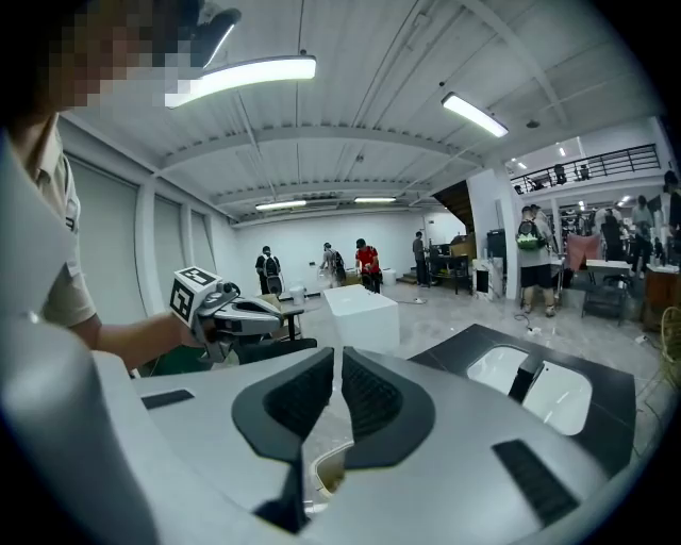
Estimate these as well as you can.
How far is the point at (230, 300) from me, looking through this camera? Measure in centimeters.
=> 24.7
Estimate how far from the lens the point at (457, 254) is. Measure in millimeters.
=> 3456
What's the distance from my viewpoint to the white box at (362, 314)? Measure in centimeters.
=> 174.5
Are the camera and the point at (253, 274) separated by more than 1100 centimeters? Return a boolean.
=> false
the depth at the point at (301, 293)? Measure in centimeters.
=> 457.3
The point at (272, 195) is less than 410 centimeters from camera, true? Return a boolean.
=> true
